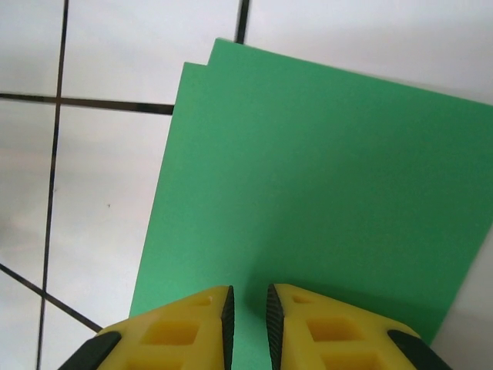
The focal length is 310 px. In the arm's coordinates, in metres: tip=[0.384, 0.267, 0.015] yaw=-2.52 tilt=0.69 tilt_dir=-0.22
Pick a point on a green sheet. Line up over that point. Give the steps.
Green sheet: at (334, 183)
Spot straight below the gripper: (258, 297)
Offset right in the image ≈ 0.026 m
Offset up in the image ≈ 0.036 m
Image right, in the arm's axes = (cos(yaw), sin(yaw)) = (cos(-2.52), sin(-2.52)) = (-0.813, -0.582)
Image up, in the arm's axes = (-sin(yaw), cos(yaw)) = (0.582, -0.813)
Move = offset right × image right + offset up × image up = 0.026 × (-0.813, -0.582) + 0.036 × (0.582, -0.813) = (0.000, -0.044) m
New position = tip + move = (0.384, 0.267) + (0.000, -0.044) = (0.384, 0.223) m
Distance to move = √(0.000² + (-0.044)²) = 0.044 m
Lined up already (within 0.02 m)? 0.044 ≥ 0.02, so no
